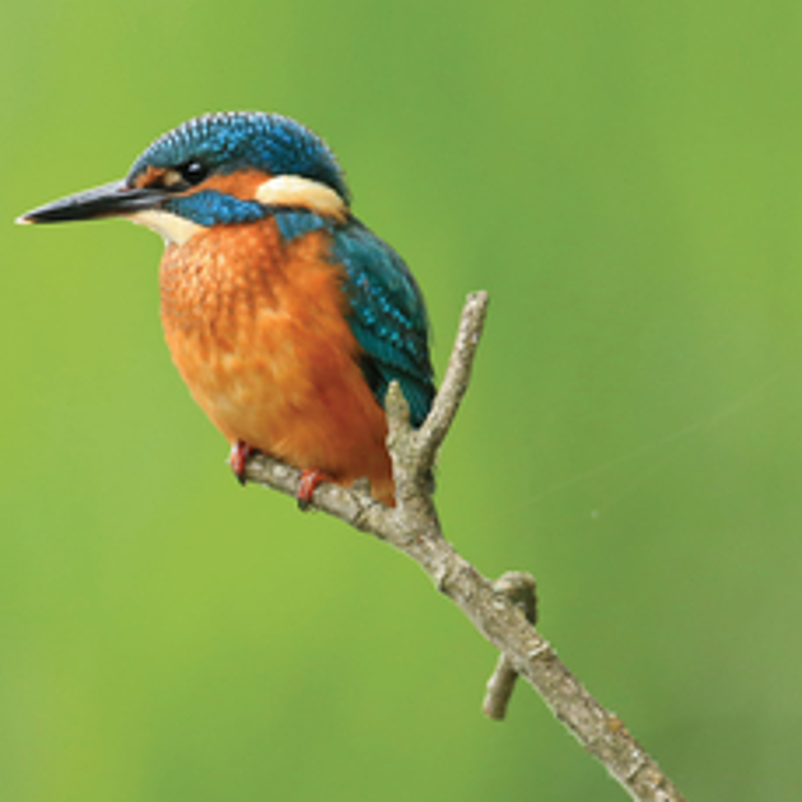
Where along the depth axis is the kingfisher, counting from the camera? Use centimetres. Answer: 46.5 cm
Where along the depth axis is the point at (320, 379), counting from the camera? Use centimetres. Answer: 46.5 cm
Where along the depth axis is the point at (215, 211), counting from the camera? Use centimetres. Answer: 47.1 cm
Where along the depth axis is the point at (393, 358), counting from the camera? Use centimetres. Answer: 46.8 cm
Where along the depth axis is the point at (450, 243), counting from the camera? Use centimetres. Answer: 62.3 cm
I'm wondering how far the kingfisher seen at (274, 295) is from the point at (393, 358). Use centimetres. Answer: 3.3 cm
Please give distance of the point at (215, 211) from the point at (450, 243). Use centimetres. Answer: 17.2 cm
